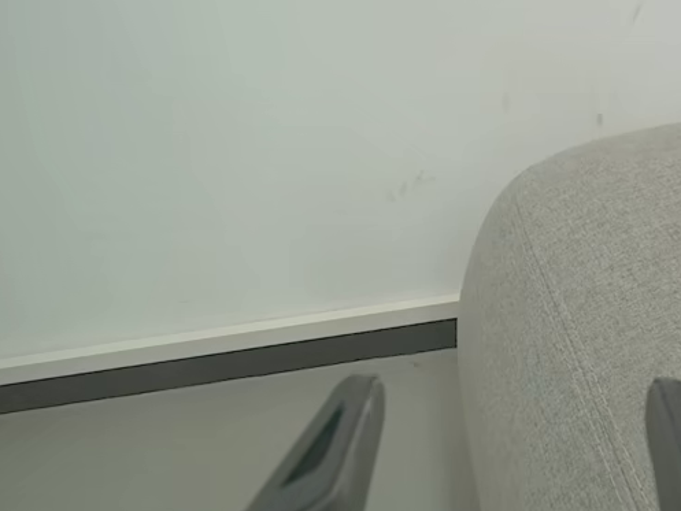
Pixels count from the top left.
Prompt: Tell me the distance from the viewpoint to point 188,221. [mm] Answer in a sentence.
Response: The depth of point 188,221 is 700 mm.

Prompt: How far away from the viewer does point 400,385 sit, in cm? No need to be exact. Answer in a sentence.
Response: The depth of point 400,385 is 73 cm.

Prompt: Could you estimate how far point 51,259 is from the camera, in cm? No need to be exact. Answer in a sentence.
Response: Relative to the camera, point 51,259 sits at a depth of 72 cm.

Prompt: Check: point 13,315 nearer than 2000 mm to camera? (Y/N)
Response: Y

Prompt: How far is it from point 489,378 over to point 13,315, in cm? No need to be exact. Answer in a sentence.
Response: The Euclidean distance from point 489,378 to point 13,315 measures 58 cm.

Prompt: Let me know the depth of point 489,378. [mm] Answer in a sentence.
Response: Point 489,378 sits 330 mm from the camera.

